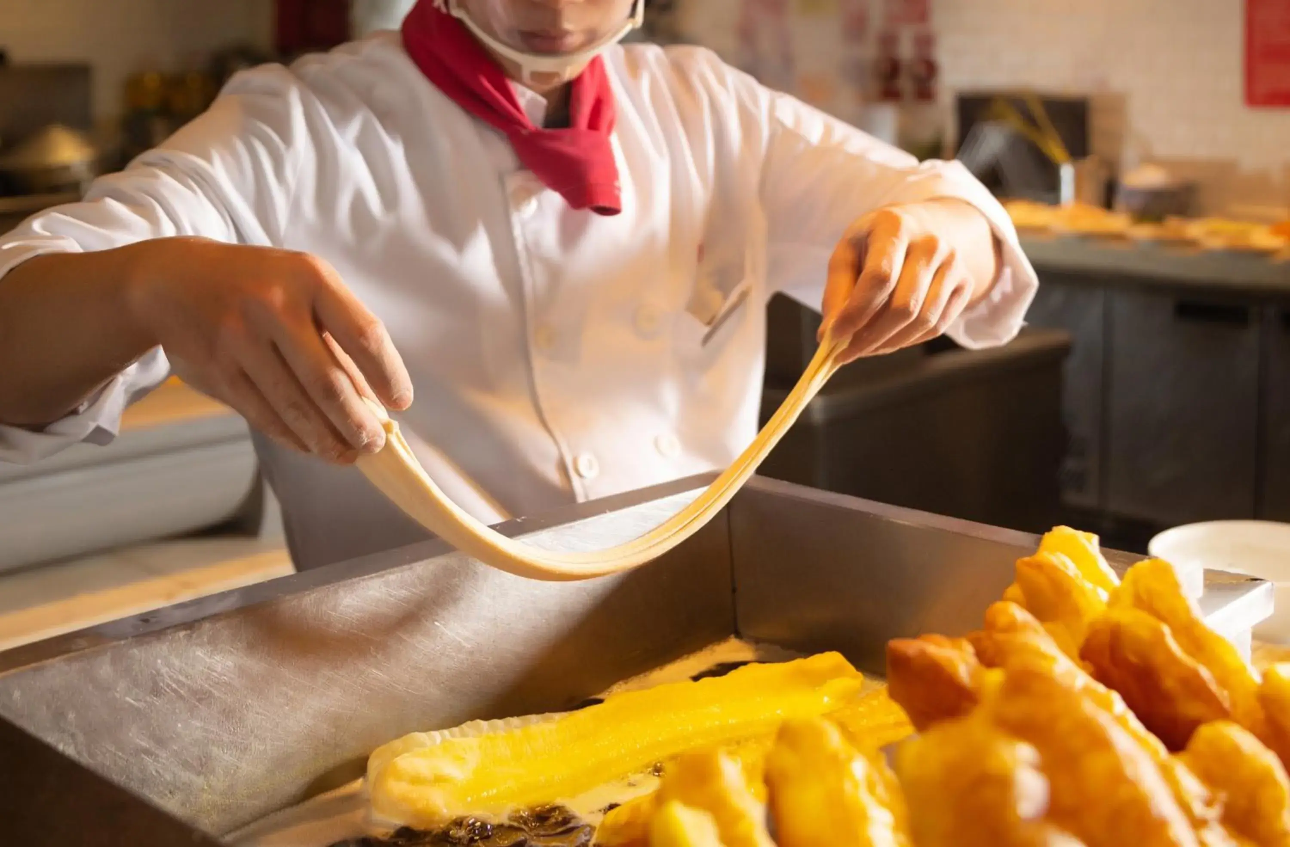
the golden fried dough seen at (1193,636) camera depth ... 130 centimetres
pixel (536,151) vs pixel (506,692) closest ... Pixel (506,692)
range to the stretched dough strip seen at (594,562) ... 164 centimetres
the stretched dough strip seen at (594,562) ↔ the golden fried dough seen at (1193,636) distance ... 52 centimetres
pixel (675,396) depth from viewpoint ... 215 centimetres
